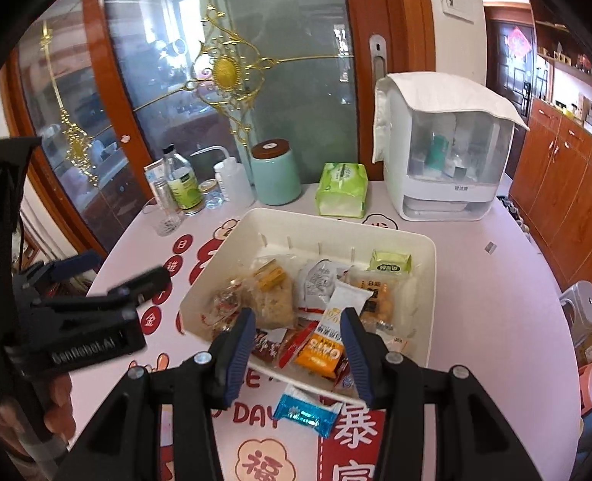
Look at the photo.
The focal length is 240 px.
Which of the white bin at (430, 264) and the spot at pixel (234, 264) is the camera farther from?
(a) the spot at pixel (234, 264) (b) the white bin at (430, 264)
a
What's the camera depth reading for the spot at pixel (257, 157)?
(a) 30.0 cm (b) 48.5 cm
b
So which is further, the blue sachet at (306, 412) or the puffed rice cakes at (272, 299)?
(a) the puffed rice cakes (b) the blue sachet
a
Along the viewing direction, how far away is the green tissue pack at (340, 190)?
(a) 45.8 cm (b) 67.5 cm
a
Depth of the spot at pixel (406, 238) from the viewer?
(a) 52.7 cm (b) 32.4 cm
b
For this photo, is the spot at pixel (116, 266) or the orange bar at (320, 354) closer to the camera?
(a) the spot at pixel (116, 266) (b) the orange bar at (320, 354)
b
